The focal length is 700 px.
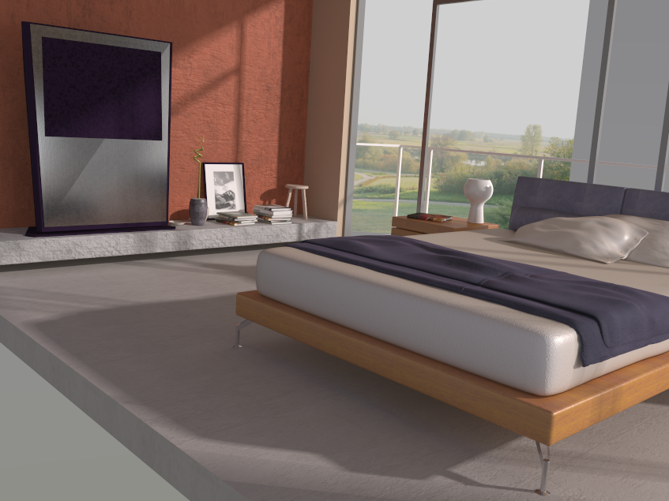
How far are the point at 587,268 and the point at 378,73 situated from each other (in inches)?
813

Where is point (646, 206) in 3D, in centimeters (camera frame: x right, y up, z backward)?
(201, 29, -449)

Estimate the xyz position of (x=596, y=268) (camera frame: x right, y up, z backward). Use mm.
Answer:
(1417, -98, -3761)

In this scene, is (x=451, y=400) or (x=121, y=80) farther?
(x=121, y=80)

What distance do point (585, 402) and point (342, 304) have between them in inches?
45.8

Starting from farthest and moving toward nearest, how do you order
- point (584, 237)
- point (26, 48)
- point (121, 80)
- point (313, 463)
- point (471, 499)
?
1. point (121, 80)
2. point (26, 48)
3. point (584, 237)
4. point (313, 463)
5. point (471, 499)

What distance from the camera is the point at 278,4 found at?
6.99 metres

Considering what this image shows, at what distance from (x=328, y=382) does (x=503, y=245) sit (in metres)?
1.57

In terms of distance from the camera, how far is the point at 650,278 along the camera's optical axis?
3.59 m

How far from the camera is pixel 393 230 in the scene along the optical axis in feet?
18.1

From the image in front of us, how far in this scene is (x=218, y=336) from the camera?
406 cm

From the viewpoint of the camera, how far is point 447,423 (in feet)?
9.96

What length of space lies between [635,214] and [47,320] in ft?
12.2

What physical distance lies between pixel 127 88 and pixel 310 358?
310cm

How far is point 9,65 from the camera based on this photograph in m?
5.47

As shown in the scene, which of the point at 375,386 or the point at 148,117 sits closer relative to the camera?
the point at 375,386

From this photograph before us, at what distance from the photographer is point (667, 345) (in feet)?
10.3

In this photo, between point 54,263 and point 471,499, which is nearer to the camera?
point 471,499

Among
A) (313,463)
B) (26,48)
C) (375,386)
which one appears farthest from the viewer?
(26,48)

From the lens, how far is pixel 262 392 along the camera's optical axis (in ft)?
10.7

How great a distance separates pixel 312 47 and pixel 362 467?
5.58 meters

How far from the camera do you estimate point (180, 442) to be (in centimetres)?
272

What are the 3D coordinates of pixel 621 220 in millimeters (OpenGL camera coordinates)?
(1759, 184, -4265)
